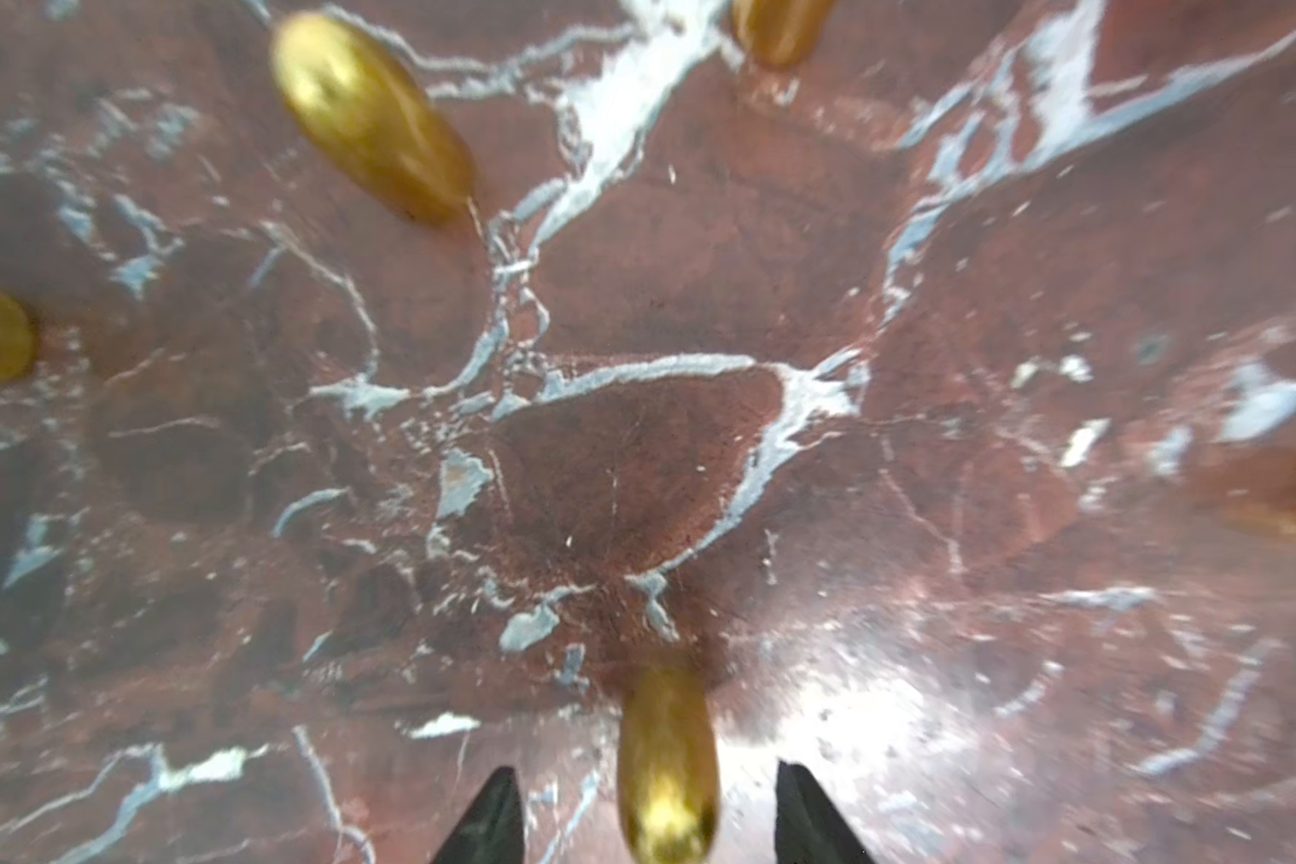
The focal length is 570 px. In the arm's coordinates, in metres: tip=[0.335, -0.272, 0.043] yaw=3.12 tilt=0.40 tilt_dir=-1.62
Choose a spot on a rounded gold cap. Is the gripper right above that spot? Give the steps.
Rounded gold cap: pixel (668, 779)
Going straight down, the gripper lands at: (649, 789)
Gap right in the image ≈ 0.003 m
Gap up in the image ≈ 0.003 m
Image right, in the arm's axes = (cos(yaw), sin(yaw)) = (cos(3.12), sin(3.12)) = (-1.000, 0.022)
Image up, in the arm's axes = (-sin(yaw), cos(yaw)) = (-0.022, -1.000)
Move = gap right * image right + gap up * image up = 0.003 * (-1.000, 0.022) + 0.003 * (-0.022, -1.000) = (-0.003, -0.003) m
Goal = tip + move = (0.335, -0.272) + (-0.003, -0.003) = (0.332, -0.275) m
Distance to move = sqrt((-0.003)^2 + (-0.003)^2) = 0.004 m
Lined up (within 0.02 m)? 0.004 < 0.02, so yes
